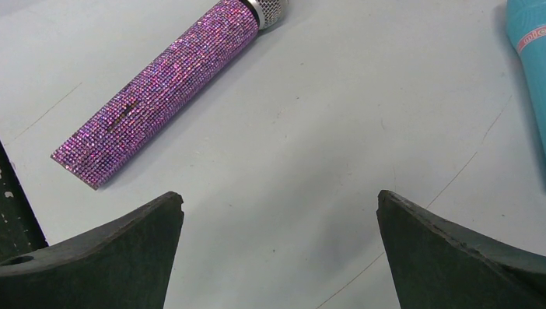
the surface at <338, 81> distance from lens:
29cm
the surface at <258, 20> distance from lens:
29cm
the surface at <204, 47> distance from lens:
26cm
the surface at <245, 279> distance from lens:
21cm
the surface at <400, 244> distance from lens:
12cm
